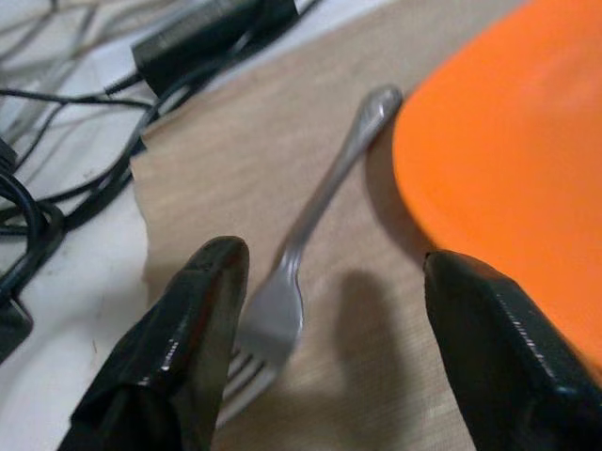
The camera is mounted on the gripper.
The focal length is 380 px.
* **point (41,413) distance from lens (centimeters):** 16.1
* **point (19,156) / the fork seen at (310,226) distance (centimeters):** 29.1
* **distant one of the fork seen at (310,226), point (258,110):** point (258,110)
